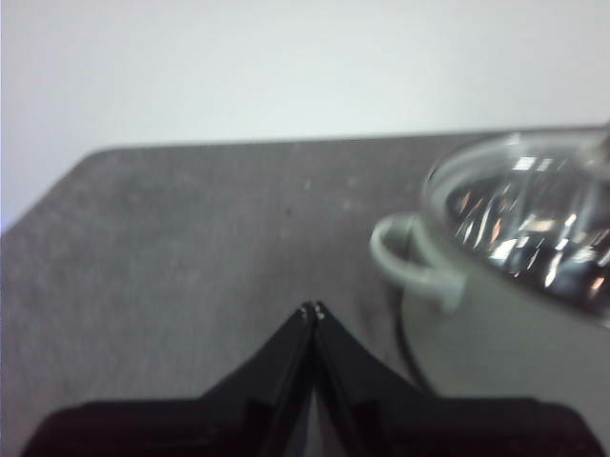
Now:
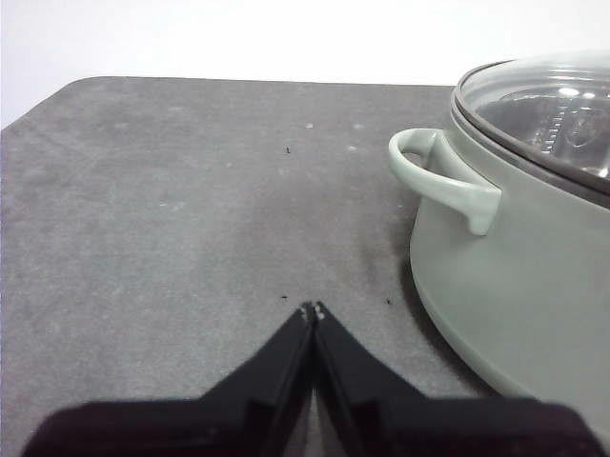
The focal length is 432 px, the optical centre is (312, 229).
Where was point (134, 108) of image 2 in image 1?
[146, 178]
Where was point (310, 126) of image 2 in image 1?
[307, 185]
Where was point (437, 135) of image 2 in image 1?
[412, 224]
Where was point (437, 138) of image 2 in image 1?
[413, 227]
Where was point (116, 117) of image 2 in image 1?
[130, 189]
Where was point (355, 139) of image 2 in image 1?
[349, 197]
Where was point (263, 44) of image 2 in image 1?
[261, 109]
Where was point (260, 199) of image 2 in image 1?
[265, 264]
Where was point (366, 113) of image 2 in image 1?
[359, 169]
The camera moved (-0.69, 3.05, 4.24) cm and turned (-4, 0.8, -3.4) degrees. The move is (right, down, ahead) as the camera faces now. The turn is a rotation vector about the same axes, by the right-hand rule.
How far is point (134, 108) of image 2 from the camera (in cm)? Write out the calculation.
In image 1: (146, 178)
Lens distortion: small
Without the rotation = (146, 178) rotated by (4, -0.8, 3.4) degrees = (141, 137)
Parallax in y = 137 - 108 = 29 px
Pixels from centre = 137 - 229 = -92 px
Depth = (focal length × move down - pixels from centre × move ahead) / parallax = (432 × 3.05 - (-92) × 4.24) / 29 = (1317.6 - (-390.08)) / 29 = 1707.68 / 29 = 58.9 cm
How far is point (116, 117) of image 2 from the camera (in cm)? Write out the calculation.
In image 1: (130, 189)
Lens distortion: small
Without the rotation = (130, 189) rotated by (4, -0.8, 3.4) degrees = (125, 147)
Parallax in y = 147 - 117 = 30 px
Pixels from centre = 147 - 229 = -82 px
Depth = (focal length × move down - pixels from centre × move ahead) / parallax = (432 × 3.05 - (-82) × 4.24) / 30 = (1317.6 - (-347.68)) / 30 = 1665.28 / 30 = 55.5 cm
